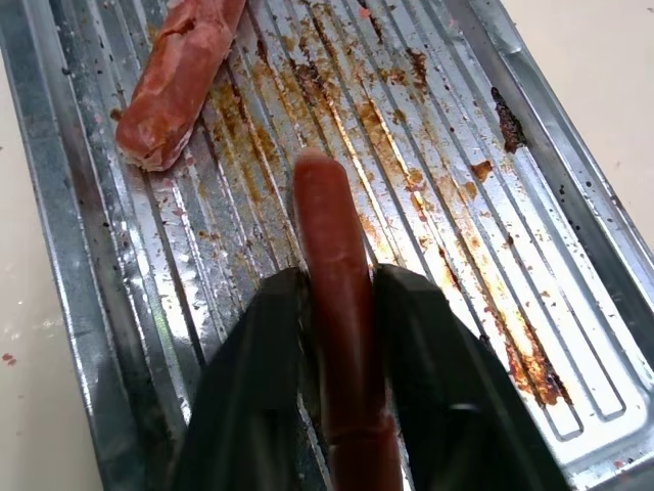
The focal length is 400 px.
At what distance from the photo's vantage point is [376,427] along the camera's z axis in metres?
0.083

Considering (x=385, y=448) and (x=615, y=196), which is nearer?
(x=385, y=448)

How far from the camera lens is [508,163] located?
0.128 meters

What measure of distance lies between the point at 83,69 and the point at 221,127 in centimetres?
4.5

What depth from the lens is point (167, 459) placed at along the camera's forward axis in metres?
0.095

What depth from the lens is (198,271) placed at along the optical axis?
111mm

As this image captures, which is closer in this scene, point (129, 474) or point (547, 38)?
point (129, 474)

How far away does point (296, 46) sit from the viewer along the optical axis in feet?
0.439

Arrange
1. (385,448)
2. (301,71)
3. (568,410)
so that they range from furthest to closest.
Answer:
(301,71)
(568,410)
(385,448)

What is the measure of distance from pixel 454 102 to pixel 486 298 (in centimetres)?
6.4

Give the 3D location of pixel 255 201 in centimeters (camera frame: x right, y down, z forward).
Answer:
(-1.9, -1.2, 11.7)

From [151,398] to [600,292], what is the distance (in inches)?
5.04

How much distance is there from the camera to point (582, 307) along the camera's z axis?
11.7cm

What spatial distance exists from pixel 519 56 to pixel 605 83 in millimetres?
35

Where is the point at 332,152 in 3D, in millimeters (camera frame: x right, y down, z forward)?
(3, -28, 125)

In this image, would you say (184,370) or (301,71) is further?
(301,71)

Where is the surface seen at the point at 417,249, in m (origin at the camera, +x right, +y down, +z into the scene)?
(0.028, 0.001, 0.119)

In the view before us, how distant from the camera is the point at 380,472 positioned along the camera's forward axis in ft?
0.271

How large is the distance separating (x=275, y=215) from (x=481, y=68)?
87 millimetres

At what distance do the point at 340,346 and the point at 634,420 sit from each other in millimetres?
88

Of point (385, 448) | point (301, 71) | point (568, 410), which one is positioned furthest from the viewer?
point (301, 71)

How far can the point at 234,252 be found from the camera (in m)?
0.113

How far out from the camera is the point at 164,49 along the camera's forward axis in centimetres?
10.6
